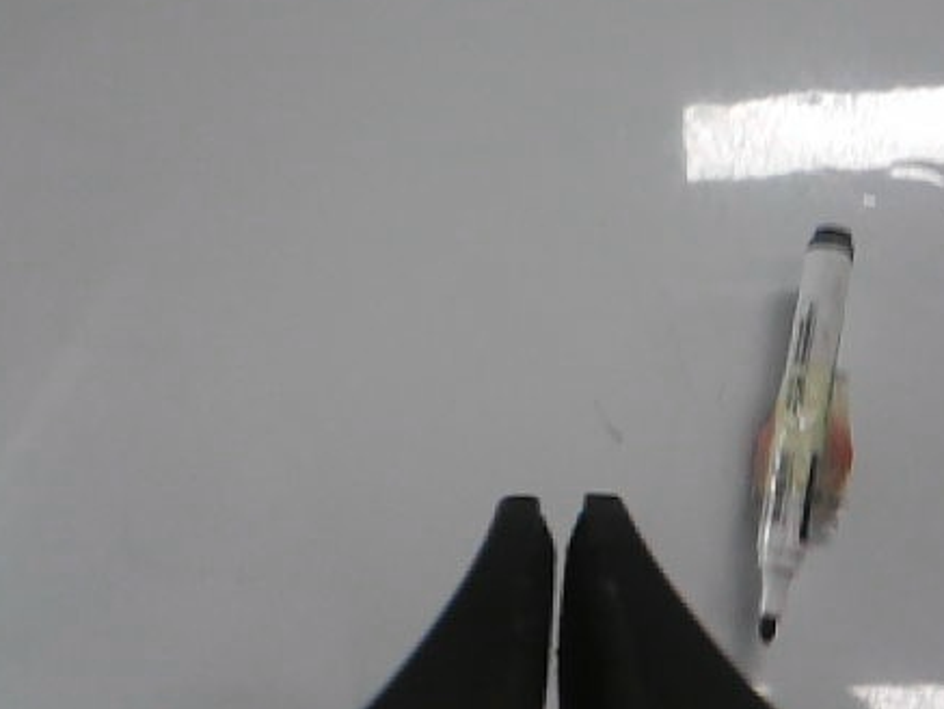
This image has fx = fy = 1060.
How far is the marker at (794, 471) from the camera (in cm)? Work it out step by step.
Actual span ≈ 12.7 cm
Edges: (778, 620), (821, 227)
Apparent span = sqrt((821 - 778)^2 + (620 - 227)^2) = 395 px
Distance from the camera = focal length * actual span / apparent span = 1060 * 12.7 / 395 = 34.1 cm
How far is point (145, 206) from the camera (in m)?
0.406
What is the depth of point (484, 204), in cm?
40.1
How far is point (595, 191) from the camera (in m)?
0.401
